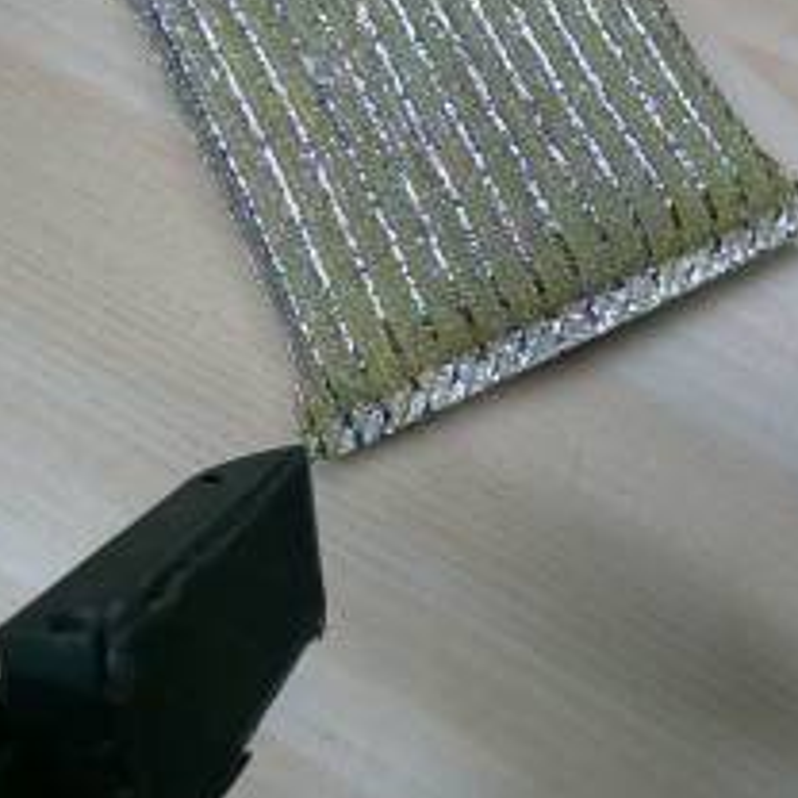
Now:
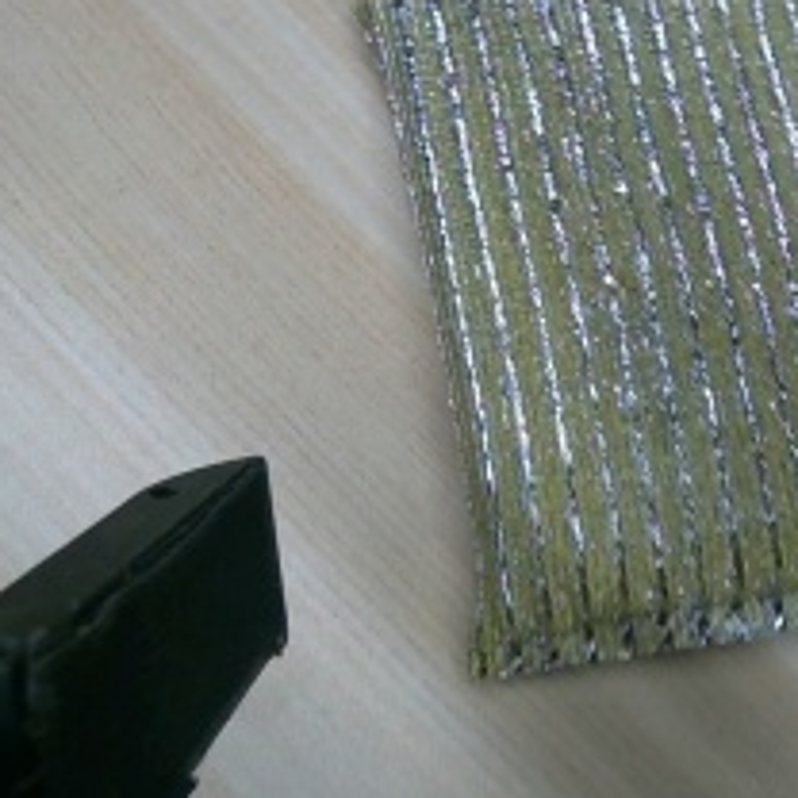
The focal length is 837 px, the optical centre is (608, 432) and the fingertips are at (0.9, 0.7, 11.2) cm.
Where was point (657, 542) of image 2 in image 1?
[447, 267]
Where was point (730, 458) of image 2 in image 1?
[493, 171]
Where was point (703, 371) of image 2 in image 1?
[448, 102]
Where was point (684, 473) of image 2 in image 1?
[454, 197]
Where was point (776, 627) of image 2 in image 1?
[596, 328]
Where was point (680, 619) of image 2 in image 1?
[499, 346]
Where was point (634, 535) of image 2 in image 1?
[422, 266]
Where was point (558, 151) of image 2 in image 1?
out of view
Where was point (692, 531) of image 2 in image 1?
[476, 247]
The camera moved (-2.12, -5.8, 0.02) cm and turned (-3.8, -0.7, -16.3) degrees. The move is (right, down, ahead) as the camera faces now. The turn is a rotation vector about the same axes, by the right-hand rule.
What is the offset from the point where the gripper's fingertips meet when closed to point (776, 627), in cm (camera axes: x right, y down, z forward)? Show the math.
Same point in image 1: (596, 328)
Lens distortion: small
With the camera's turn undone = (596, 328) rotated by (3.8, 0.7, 16.3) degrees = (644, 274)
Disparity in y = 274 - 627 = -353 px
Pixels from centre = 274 - 432 = -158 px
Depth = (focal length · move down - pixels from centre · move ahead) / disparity = (837 · (-5.8) - (-158) · 0.02) / (-353) = (-4854.6 - (-3.16)) / (-353) = -4851.44 / (-353) = 13.7 cm
Right of the camera = (x - centre x) · depth / focal length = (776 - 608) · 13.7 / 837 = 2.7 cm
Down from the camera = (y - centre y) · depth / focal length = (627 - 432) · 13.7 / 837 = 3.2 cm
From the fingertips = (right, down, depth) - fingertips = (2.7, 3.2, 13.7) - (0.9, 0.7, 11.2) = (1.8, 2.5, 2.5) cm
Is that point where the fingertips would close? no
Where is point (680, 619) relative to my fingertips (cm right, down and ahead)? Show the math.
Same point in image 1: (499, 346)
Lens distortion: small
With the camera's turn undone = (499, 346) rotated by (3.8, 0.7, 16.3) degrees = (545, 264)
Disparity in y = 264 - 619 = -355 px
Pixels from centre = 264 - 432 = -168 px
Depth = (focal length · move down - pixels from centre · move ahead) / disparity = (837 · (-5.8) - (-168) · 0.02) / (-355) = (-4854.6 - (-3.36)) / (-355) = -4851.24 / (-355) = 13.7 cm
Right of the camera = (x - centre x) · depth / focal length = (680 - 608) · 13.7 / 837 = 1.2 cm
Down from the camera = (y - centre y) · depth / focal length = (619 - 432) · 13.7 / 837 = 3.1 cm
From the fingertips = (right, down, depth) - fingertips = (1.2, 3.1, 13.7) - (0.9, 0.7, 11.2) = (0.3, 2.4, 2.5) cm
Is that point where the fingertips would close? no
